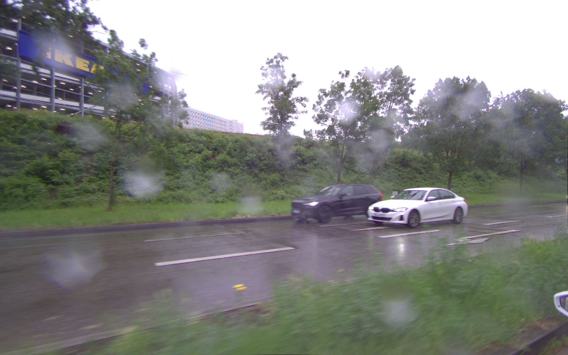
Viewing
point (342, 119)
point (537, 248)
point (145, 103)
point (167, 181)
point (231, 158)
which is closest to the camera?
point (537, 248)

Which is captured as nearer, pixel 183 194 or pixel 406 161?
pixel 183 194

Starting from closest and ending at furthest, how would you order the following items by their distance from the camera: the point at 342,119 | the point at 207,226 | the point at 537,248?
the point at 537,248, the point at 207,226, the point at 342,119

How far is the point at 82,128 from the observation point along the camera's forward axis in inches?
850

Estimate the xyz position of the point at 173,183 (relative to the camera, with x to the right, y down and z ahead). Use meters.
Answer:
(-7.62, 0.27, 19.76)

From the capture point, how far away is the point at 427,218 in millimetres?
11377

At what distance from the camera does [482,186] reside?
36.1 m

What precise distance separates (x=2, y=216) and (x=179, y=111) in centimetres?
794

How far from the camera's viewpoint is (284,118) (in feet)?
87.4

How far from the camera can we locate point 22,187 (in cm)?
1535

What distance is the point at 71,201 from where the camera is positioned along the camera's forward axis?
15.2 metres

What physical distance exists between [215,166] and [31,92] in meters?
54.2

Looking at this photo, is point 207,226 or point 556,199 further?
point 556,199

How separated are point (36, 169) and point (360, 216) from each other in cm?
1850

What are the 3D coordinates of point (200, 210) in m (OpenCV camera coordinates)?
(-3.80, 1.32, 12.84)

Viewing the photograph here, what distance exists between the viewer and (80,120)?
2257 cm

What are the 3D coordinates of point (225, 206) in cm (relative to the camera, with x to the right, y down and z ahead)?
(-331, 143, 1586)

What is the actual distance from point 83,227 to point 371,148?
49.6ft

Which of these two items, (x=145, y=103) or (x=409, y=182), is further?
(x=409, y=182)

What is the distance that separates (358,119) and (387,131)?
3556 mm

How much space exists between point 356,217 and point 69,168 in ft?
57.3

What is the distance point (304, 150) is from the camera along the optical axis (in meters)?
31.3

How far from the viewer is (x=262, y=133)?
31.4 meters
